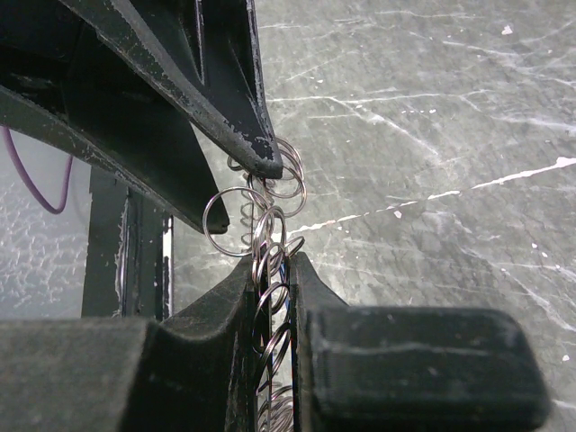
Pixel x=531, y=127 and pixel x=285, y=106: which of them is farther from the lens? pixel x=285, y=106
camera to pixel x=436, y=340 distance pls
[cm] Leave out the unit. 3.2
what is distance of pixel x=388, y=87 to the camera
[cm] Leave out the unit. 41.9
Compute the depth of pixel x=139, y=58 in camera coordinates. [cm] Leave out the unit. 10.4
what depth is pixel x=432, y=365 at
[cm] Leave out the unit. 3.1
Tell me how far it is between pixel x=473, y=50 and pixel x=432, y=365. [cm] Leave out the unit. 47.0
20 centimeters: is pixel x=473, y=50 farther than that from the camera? Yes.
